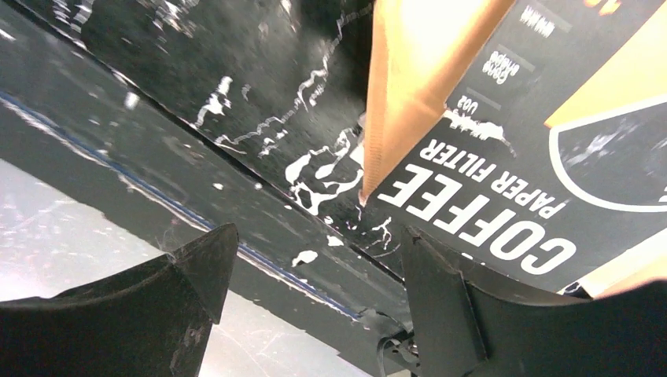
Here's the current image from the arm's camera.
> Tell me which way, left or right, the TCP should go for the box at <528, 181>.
right
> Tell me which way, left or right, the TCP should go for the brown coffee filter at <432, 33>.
right
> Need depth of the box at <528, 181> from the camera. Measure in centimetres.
15.3
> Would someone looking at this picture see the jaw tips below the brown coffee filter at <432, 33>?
yes
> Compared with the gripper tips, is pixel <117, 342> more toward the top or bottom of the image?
bottom
